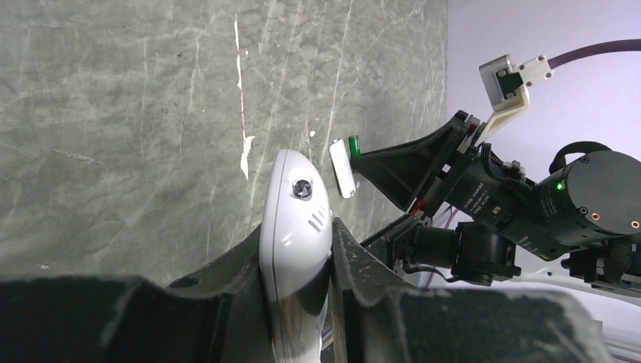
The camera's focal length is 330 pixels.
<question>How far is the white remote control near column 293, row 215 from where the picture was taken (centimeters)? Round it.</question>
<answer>9</answer>
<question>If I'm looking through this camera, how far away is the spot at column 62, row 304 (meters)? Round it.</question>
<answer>0.03</answer>
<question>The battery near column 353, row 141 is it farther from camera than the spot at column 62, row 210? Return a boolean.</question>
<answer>True</answer>
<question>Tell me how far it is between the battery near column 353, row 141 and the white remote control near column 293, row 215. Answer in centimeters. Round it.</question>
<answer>27</answer>
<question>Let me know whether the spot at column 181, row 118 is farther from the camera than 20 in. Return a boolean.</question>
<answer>False</answer>
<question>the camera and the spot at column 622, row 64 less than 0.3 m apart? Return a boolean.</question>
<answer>False</answer>
